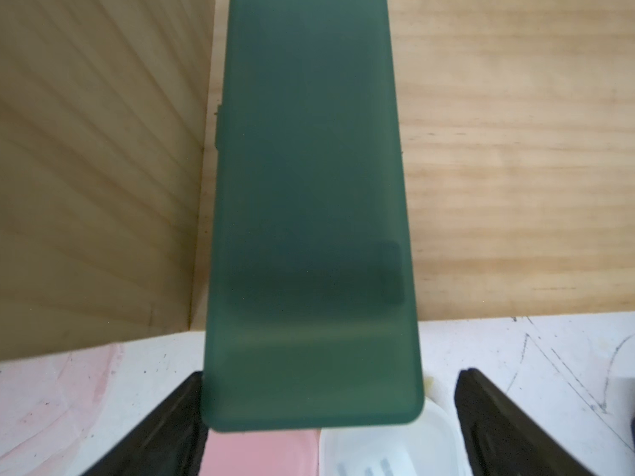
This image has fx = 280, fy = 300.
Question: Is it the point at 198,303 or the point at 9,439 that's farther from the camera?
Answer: The point at 9,439

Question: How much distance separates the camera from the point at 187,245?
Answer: 11.7 centimeters

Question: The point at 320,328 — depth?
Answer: 9.2 centimeters

